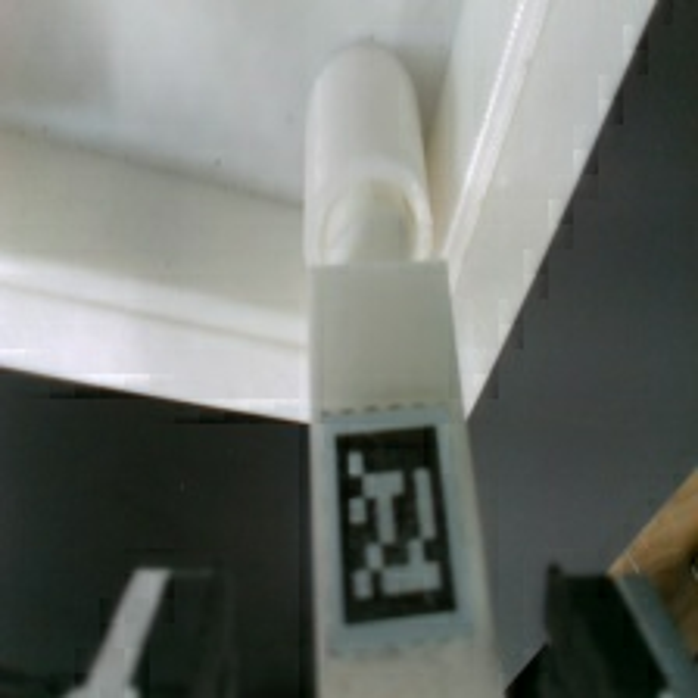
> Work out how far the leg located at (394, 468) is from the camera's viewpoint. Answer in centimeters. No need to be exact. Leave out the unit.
8
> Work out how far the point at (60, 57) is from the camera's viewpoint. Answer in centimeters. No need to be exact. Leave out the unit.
13
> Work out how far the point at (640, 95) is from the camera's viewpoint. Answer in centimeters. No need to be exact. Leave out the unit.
14
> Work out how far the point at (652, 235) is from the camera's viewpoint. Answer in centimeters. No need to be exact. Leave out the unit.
17
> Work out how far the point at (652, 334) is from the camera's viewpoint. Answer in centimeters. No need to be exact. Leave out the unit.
19
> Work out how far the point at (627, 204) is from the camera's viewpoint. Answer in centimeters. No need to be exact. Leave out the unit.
16
